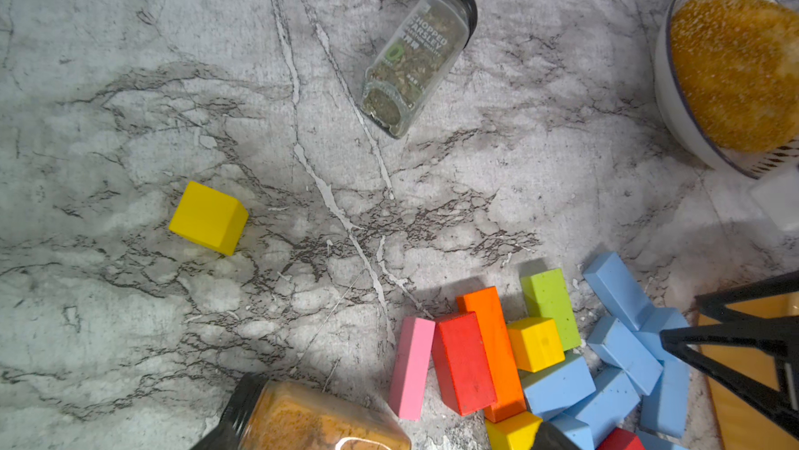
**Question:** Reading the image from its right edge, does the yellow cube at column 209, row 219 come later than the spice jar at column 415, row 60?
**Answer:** yes

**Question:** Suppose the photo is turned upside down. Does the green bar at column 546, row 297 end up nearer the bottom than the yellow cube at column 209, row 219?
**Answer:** no

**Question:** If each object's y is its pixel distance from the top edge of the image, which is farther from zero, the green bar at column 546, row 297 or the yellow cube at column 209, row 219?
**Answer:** the green bar

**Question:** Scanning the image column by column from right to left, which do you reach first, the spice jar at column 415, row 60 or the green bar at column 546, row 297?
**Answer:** the green bar

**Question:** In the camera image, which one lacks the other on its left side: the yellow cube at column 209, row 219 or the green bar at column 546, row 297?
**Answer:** the yellow cube

